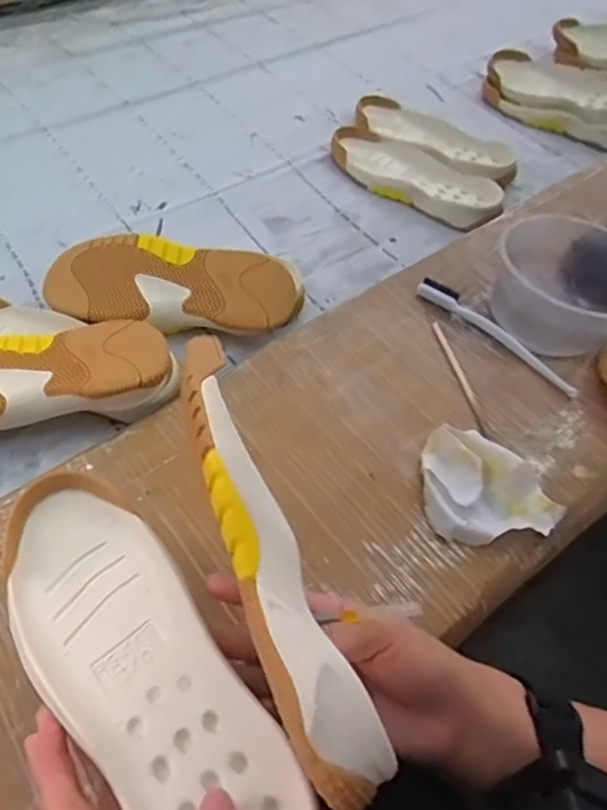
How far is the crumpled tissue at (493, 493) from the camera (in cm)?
46.6
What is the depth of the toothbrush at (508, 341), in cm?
56.9
